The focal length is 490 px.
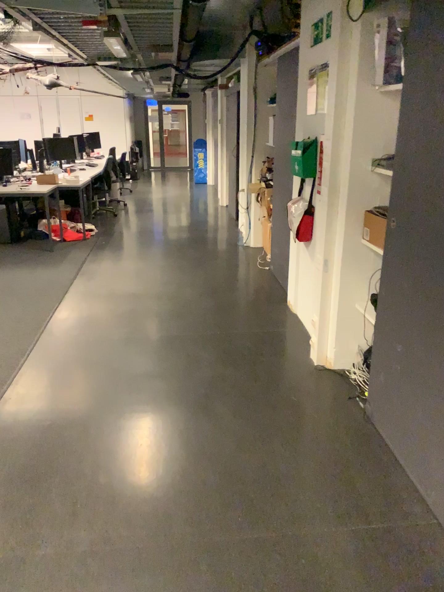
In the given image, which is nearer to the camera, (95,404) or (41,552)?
(41,552)

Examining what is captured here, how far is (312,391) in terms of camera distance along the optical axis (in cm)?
288

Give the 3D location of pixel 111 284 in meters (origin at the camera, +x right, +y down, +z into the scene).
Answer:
(-1.06, -0.05, 4.71)

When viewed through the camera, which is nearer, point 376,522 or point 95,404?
point 376,522

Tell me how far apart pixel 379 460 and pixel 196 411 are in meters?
0.96

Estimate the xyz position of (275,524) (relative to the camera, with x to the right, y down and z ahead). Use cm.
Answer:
(21, 92, 192)

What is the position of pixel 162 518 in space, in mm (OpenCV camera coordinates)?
(-235, 908, 1952)

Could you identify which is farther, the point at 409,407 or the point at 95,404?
the point at 95,404

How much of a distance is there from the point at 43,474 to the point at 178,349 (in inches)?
53.8

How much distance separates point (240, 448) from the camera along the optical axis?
237cm

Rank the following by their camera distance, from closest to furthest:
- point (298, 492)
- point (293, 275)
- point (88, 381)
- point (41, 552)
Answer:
point (41, 552)
point (298, 492)
point (88, 381)
point (293, 275)

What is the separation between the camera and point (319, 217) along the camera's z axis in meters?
3.05

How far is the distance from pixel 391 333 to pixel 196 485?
111cm

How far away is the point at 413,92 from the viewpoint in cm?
197

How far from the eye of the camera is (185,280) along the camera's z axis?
4836mm

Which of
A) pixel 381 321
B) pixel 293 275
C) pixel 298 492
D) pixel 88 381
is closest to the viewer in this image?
pixel 298 492

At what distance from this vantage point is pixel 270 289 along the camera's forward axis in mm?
4621

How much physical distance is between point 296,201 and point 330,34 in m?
1.16

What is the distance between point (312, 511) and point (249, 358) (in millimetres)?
1370

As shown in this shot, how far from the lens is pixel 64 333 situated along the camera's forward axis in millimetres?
3658

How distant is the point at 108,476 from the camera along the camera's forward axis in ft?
7.15

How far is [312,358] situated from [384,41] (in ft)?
6.19

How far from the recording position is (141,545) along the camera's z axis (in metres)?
1.83
